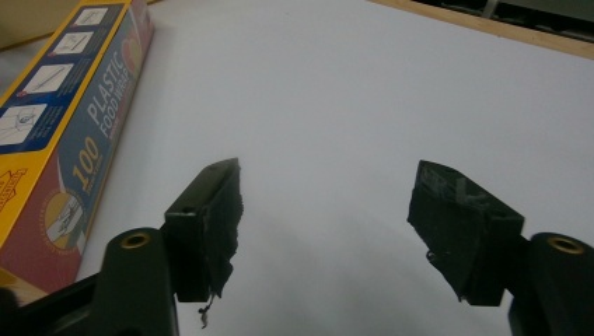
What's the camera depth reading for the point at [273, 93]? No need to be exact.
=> About 29 cm.
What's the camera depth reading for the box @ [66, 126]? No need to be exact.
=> About 18 cm.
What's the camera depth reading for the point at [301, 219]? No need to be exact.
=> About 20 cm.
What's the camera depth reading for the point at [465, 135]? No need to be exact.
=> About 25 cm.
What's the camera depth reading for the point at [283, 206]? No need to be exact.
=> About 20 cm.
